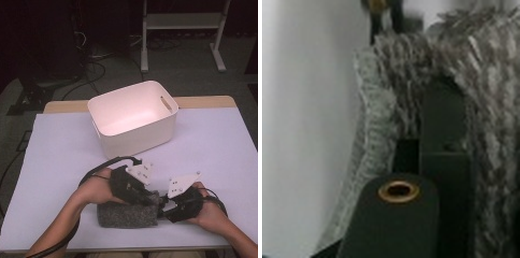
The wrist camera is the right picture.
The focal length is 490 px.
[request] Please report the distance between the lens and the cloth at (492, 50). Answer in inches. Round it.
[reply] 4 in
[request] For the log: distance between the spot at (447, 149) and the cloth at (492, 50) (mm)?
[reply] 26 mm
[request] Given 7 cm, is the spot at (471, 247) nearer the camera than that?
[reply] No
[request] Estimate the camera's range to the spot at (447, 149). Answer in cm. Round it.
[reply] 8 cm
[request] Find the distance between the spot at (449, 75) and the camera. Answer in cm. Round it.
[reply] 10 cm
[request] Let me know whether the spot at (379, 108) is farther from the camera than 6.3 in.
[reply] No
